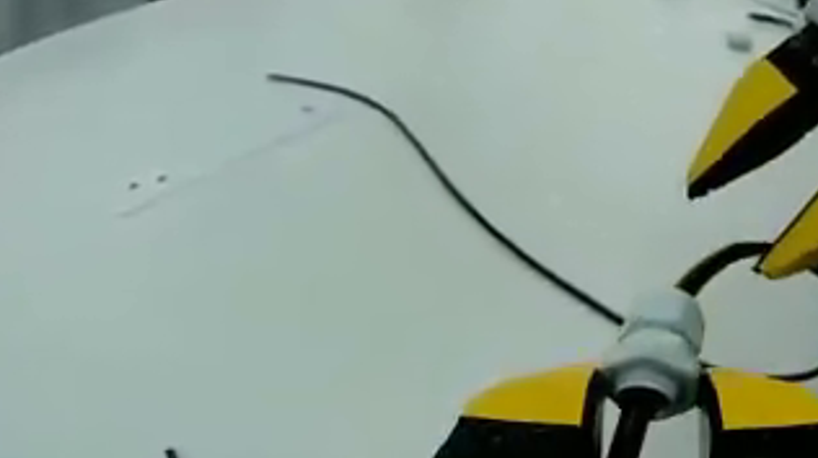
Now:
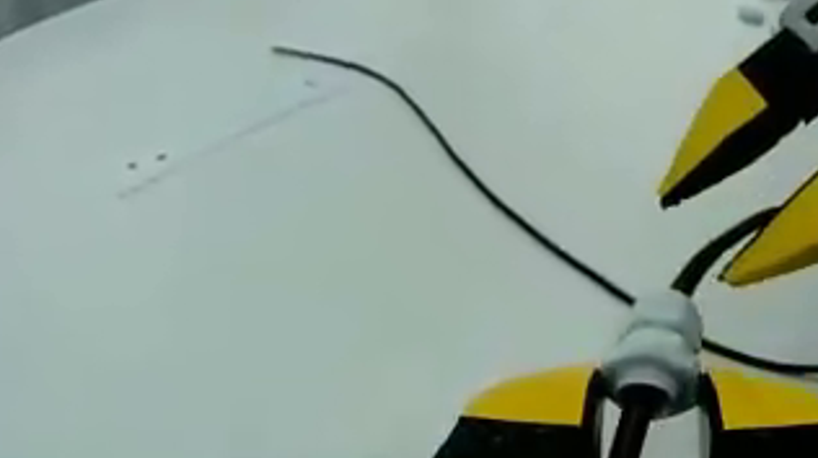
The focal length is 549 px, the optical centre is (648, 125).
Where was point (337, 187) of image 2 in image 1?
[334, 213]
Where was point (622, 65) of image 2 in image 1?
[611, 93]
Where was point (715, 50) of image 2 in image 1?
[703, 77]
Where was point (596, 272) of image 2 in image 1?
[588, 296]
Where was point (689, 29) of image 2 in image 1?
[677, 57]
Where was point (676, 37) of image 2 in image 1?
[664, 65]
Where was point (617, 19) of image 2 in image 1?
[606, 47]
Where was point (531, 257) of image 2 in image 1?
[523, 281]
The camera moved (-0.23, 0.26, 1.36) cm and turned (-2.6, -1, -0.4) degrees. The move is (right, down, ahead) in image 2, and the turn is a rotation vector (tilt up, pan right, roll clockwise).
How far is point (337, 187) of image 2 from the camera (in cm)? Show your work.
In image 1: (334, 213)
Lens distortion: too large to triangulate
Estimated depth ~ 41.1 cm
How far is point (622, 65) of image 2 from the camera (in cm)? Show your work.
In image 1: (611, 93)
Lens distortion: small
Corrected for the turn = (611, 93) rotated by (2.6, 1, 0.4) degrees = (621, 68)
Shift in y = 68 - 65 = 3 px, too small to triangulate
Estimated depth ~ 74.2 cm
